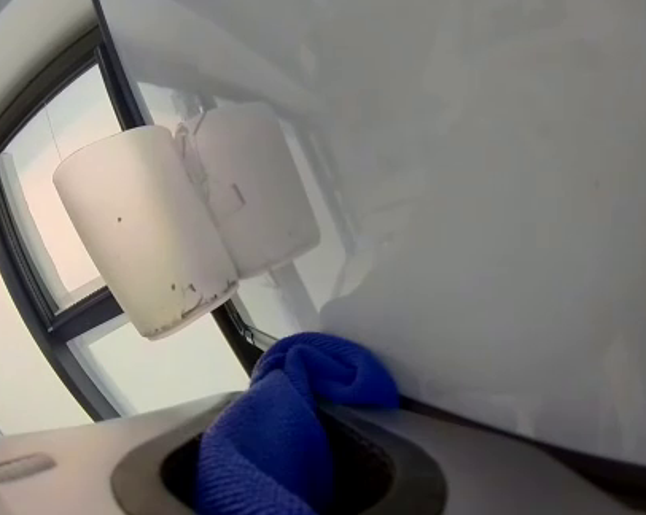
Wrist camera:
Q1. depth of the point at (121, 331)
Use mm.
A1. The camera is 640mm from the point at (121, 331).

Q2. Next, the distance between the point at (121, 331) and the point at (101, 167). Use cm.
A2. Somewhere around 87.8cm.

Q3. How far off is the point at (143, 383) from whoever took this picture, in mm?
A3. Around 699mm.

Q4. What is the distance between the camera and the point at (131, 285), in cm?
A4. Depth: 9.3cm.

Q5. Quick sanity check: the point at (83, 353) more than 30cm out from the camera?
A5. yes

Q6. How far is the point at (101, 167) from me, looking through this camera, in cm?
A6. The point at (101, 167) sits about 7.5cm away.

